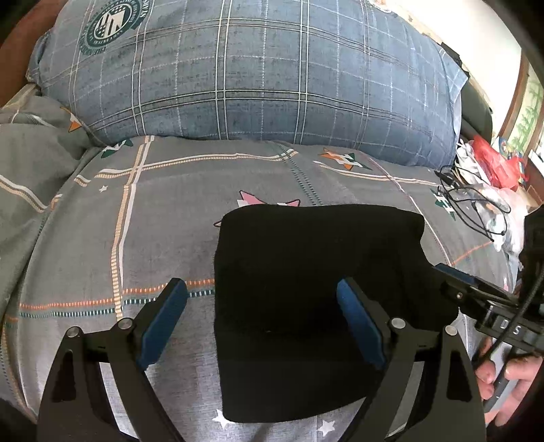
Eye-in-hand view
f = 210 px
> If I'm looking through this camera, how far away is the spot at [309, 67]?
31.8 cm
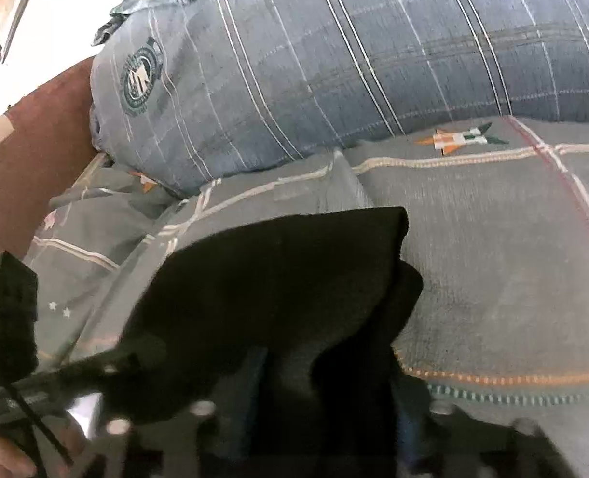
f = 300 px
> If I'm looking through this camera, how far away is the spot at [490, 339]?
11.2 cm
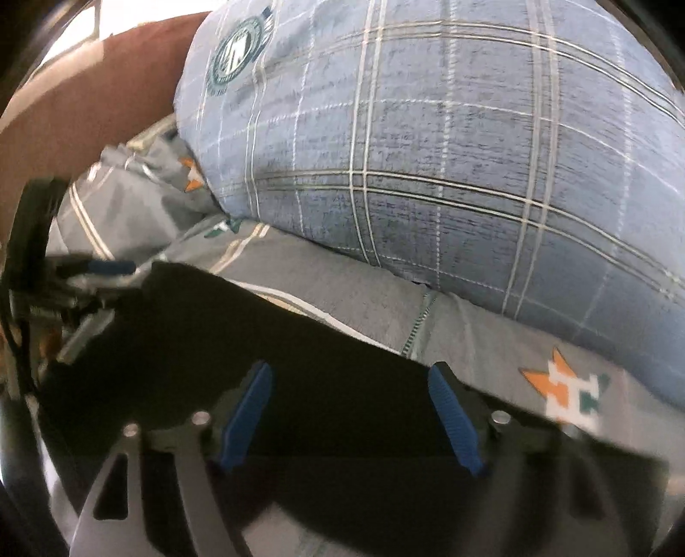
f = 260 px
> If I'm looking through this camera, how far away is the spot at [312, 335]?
17.5 cm
